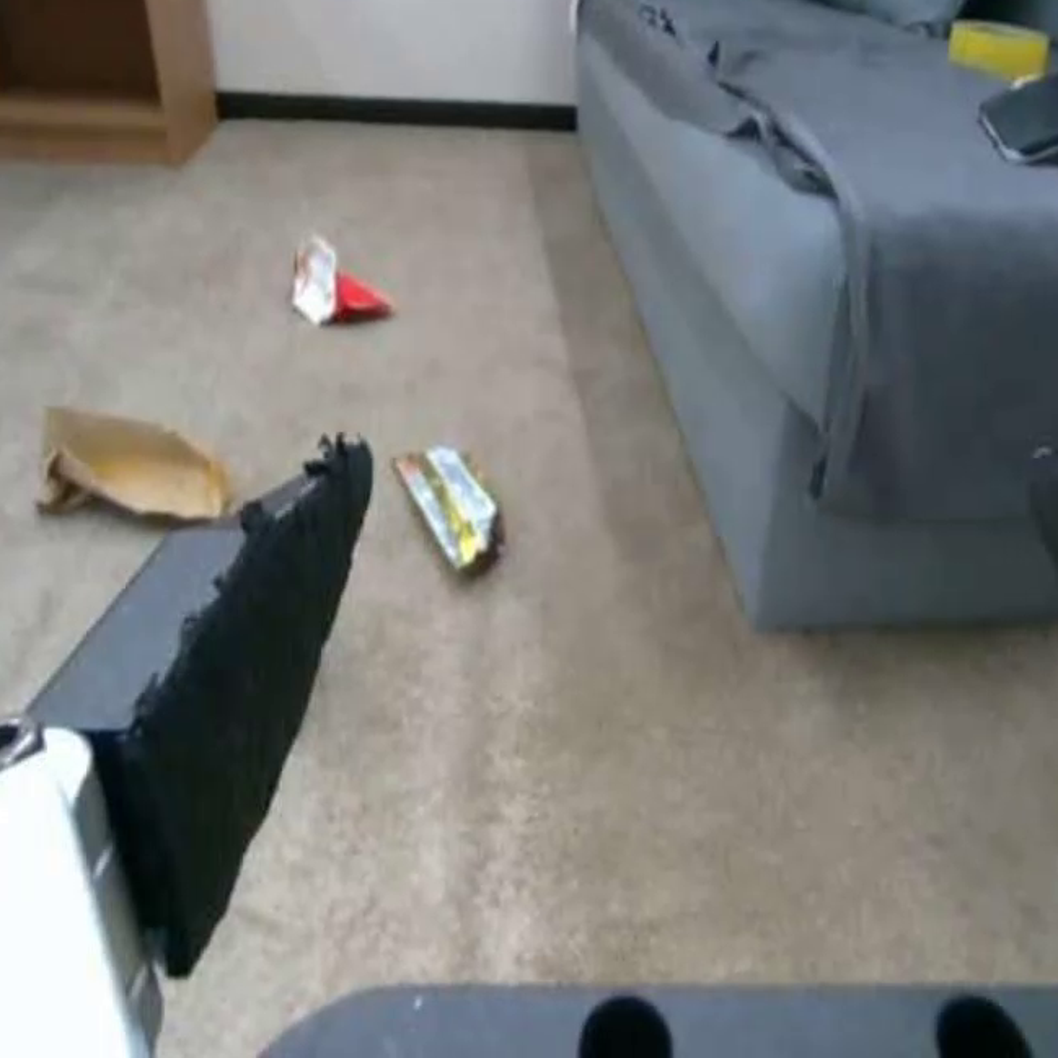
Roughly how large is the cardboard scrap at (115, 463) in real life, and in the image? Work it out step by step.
True span: about 16.1 cm
Edges: (43, 459), (226, 470)
Span in pixels = sqrt((226 - 43)^2 + (470 - 459)^2) = 183 px
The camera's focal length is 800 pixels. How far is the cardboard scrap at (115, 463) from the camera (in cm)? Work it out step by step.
Depth = focal length * true span / span in pixels = 800 * 16.1 / 183 = 70.4 cm
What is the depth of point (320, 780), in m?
0.565
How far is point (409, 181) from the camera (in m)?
1.573
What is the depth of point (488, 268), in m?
1.276
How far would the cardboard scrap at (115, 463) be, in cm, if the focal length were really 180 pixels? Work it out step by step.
Depth = focal length * true span / span in pixels = 180 * 16.1 / 183 = 15.8 cm
